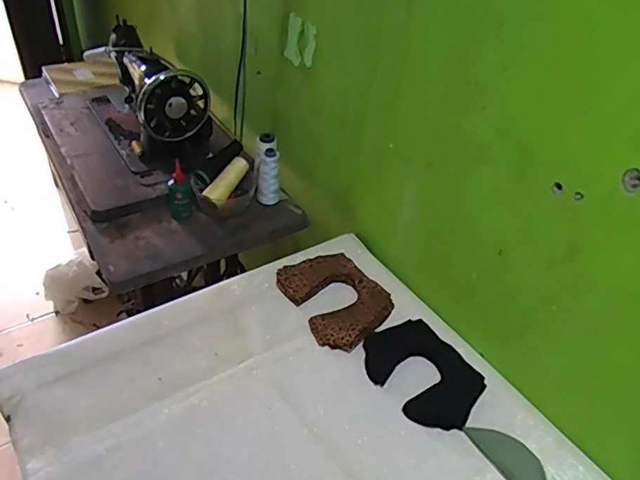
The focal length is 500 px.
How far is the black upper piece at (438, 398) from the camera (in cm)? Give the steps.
Edges: (370, 335), (464, 426)
Physical size ≈ 18.4 cm
Apparent size = √((464 − 370)² + (426 − 335)²) = 131 px
Distance = focal length × physical size / apparent size = 500 × 18.4 / 131 = 70.2 cm
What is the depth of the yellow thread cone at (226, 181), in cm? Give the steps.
Edges: (246, 160), (210, 201)
Physical size ≈ 10.4 cm
Apparent size = √((246 − 210)² + (201 − 160)²) = 55 px
Distance = focal length × physical size / apparent size = 500 × 10.4 / 55 = 94.5 cm
